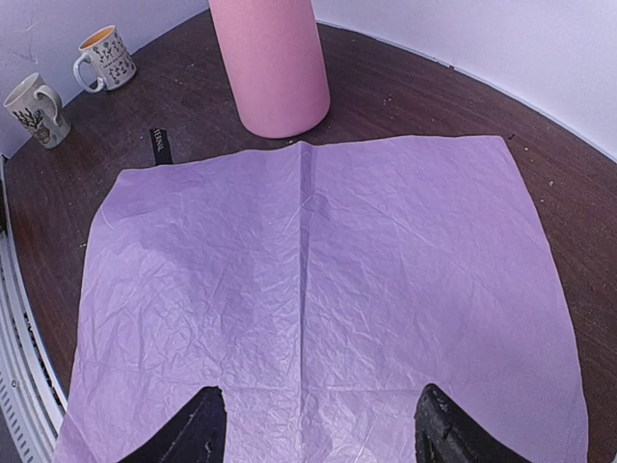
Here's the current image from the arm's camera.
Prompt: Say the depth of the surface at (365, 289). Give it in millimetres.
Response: 294

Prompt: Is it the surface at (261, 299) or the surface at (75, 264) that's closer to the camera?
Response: surface at (261, 299)

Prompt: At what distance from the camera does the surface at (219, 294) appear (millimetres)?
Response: 302

